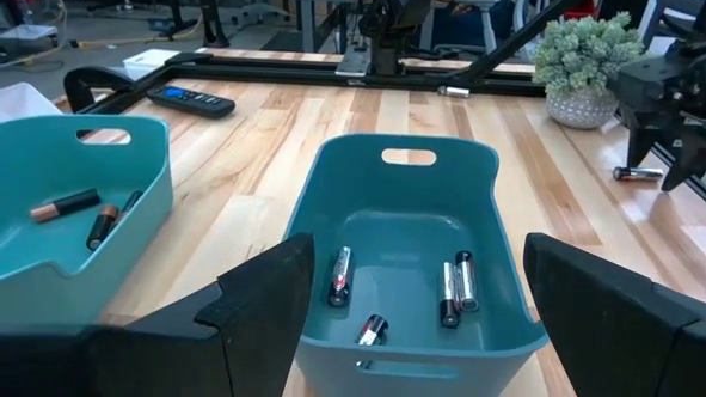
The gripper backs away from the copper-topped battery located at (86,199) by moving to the right.
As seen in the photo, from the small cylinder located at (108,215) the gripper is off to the right.
